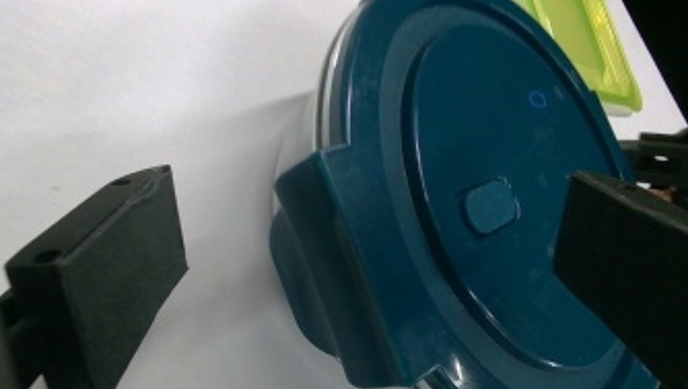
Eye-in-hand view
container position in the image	(478, 161)
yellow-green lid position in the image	(571, 25)
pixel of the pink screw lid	no pink screw lid visible
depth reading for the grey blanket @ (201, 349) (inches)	grey blanket not found
